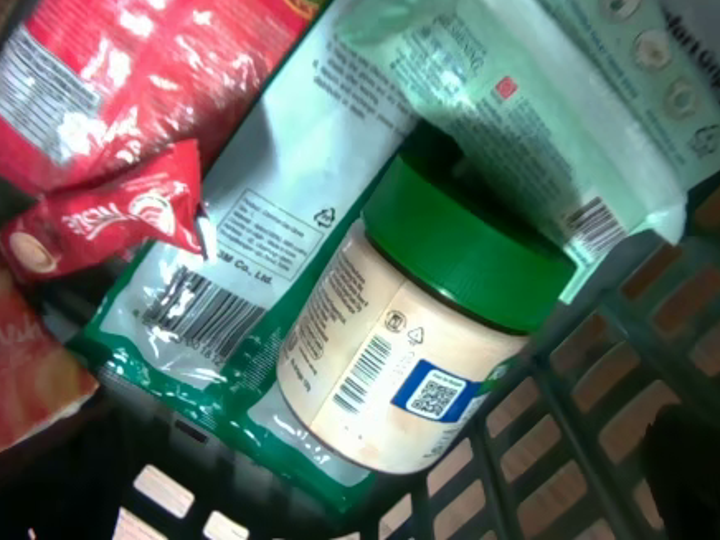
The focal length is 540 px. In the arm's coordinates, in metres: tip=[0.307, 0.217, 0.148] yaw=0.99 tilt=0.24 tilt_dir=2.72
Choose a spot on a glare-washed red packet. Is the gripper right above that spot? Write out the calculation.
Glare-washed red packet: at (90, 220)
Spot straight below the gripper: (384, 330)
Gap right in the picture ≈ -0.094 m
Gap up in the picture ≈ 0.022 m
Picture right, in the arm's axes = (cos(yaw), sin(yaw)) = (cos(0.99), sin(0.99)) = (0.549, 0.836)
Picture up, in the arm's axes = (-sin(yaw), cos(yaw)) = (-0.836, 0.549)
Move = gap right × picture right + gap up × picture up = -0.094 × (0.549, 0.836) + 0.022 × (-0.836, 0.549) = (-0.070, -0.067) m
Goal = tip + move = (0.307, 0.217) + (-0.070, -0.067) = (0.237, 0.150) m
Length of the move = √((-0.070)² + (-0.067)²) = 0.097 m
Lined up (within 0.02 m)? 0.097 ≥ 0.02, so no
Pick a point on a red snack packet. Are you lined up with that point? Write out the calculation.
Red snack packet: at (144, 52)
Spot straight below the gripper: (384, 330)
Gap right in the picture ≈ -0.077 m
Gap up in the picture ≈ 0.074 m
Picture right, in the arm's axes = (cos(yaw), sin(yaw)) = (cos(0.99), sin(0.99)) = (0.549, 0.836)
Picture up, in the arm's axes = (-sin(yaw), cos(yaw)) = (-0.836, 0.549)
Move = gap right × picture right + gap up × picture up = -0.077 × (0.549, 0.836) + 0.074 × (-0.836, 0.549) = (-0.104, -0.024) m
Goal = tip + move = (0.307, 0.217) + (-0.104, -0.024) = (0.203, 0.193) m
Length of the move = √((-0.104)² + (-0.024)²) = 0.107 m
Lined up (within 0.02 m)? 0.107 ≥ 0.02, so no
